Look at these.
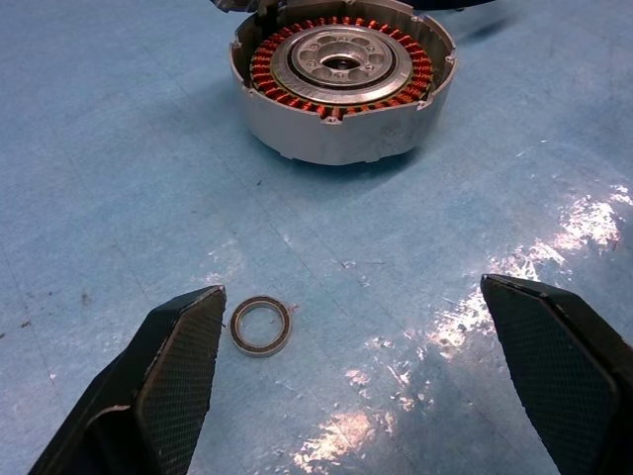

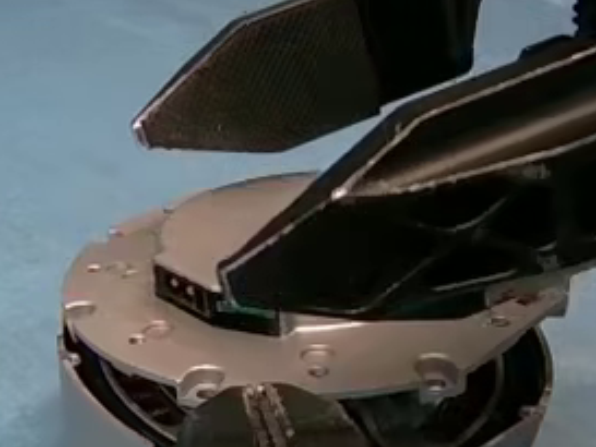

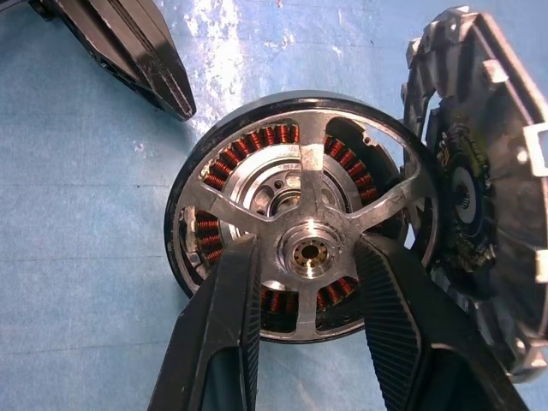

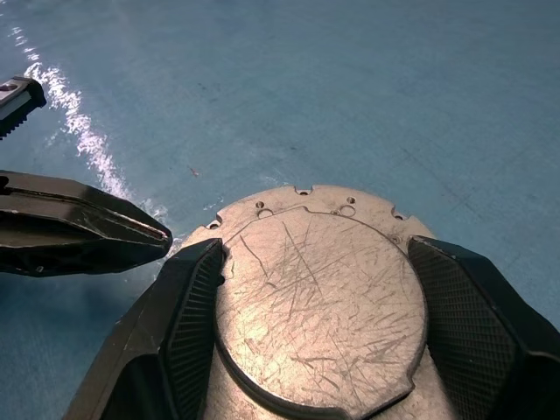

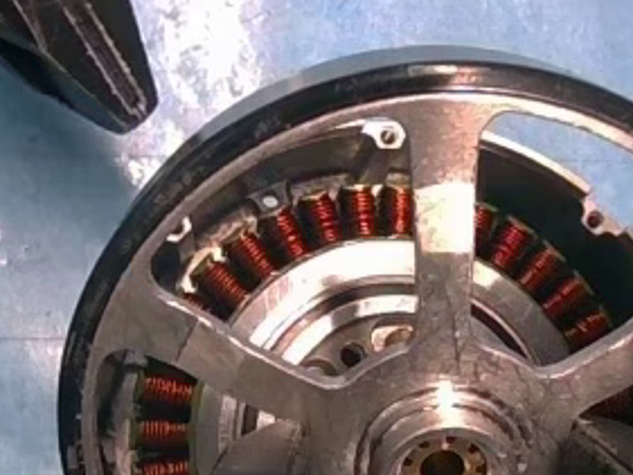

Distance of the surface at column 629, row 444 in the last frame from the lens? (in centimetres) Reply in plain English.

Approximately 8.0 centimetres.

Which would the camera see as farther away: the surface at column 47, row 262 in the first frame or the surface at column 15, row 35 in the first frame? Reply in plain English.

The surface at column 15, row 35 in the first frame is the more distant one.

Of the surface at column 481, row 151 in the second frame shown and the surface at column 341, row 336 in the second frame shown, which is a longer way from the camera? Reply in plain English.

The surface at column 341, row 336 in the second frame shown is deeper.

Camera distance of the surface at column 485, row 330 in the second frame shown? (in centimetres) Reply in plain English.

Looks like 12.7 centimetres.

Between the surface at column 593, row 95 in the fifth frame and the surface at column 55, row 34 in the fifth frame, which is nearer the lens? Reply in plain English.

The surface at column 593, row 95 in the fifth frame is nearer the lens.

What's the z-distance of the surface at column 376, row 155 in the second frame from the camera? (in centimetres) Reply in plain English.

The depth is 10.6 centimetres.

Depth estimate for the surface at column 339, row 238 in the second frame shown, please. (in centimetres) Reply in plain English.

It's 10.7 centimetres away.

